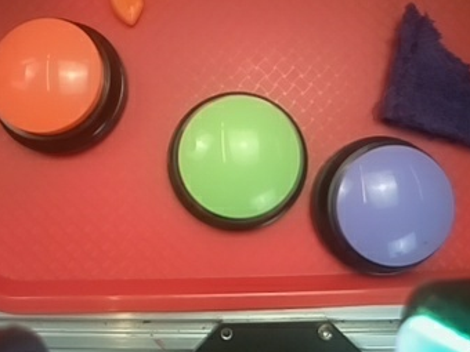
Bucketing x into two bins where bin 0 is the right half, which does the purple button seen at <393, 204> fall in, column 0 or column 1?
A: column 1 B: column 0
B: column 0
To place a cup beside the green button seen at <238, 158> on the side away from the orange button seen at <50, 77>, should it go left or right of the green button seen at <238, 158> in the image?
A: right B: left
A: right
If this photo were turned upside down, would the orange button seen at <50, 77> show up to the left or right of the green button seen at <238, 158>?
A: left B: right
B: right
